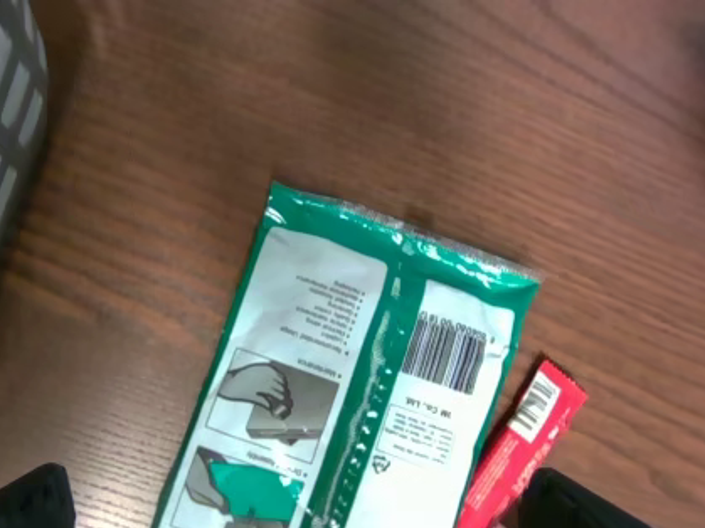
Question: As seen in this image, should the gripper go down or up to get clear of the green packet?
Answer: up

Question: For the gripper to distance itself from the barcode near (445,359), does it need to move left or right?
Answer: left

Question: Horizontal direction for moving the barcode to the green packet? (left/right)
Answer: left

